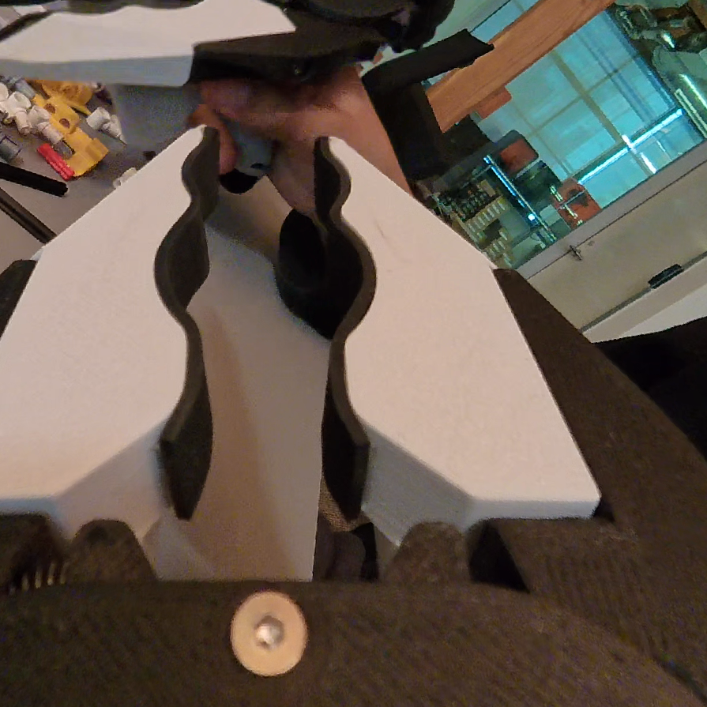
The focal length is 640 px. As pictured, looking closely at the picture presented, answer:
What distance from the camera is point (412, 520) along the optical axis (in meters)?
0.08

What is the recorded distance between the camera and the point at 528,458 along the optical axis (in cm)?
7.5

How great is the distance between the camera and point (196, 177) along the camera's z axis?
111 millimetres

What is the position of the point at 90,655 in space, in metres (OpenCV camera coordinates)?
(-0.021, 0.022, 0.054)

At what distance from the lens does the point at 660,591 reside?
6.7cm

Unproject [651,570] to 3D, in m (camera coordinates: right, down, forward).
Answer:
(0.026, 0.018, 0.069)

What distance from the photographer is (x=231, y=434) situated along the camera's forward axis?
22.7 cm

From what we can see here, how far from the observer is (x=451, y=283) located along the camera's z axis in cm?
9.4

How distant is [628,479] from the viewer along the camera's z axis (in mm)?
75

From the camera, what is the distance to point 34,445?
0.07 m

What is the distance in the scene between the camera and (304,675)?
0.183ft

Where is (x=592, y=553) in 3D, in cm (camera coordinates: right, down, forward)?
(2.2, 1.7, 6.9)
